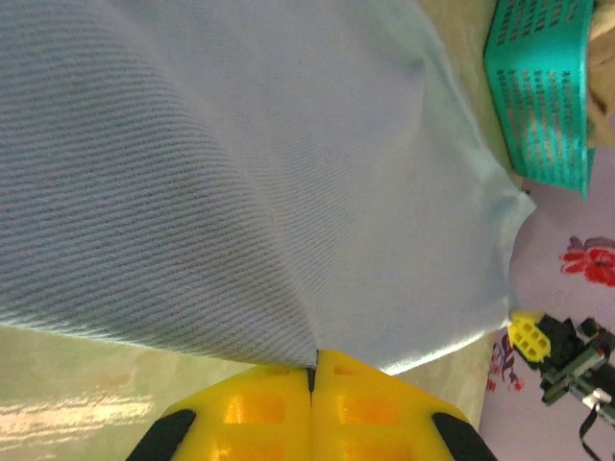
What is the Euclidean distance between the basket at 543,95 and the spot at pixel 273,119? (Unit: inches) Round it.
16 inches
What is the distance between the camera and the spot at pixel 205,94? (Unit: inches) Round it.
6 inches
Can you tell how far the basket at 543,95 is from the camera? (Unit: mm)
435 millimetres
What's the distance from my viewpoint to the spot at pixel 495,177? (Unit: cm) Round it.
49 centimetres
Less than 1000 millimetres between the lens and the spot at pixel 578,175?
yes
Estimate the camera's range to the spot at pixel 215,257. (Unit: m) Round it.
0.10 metres
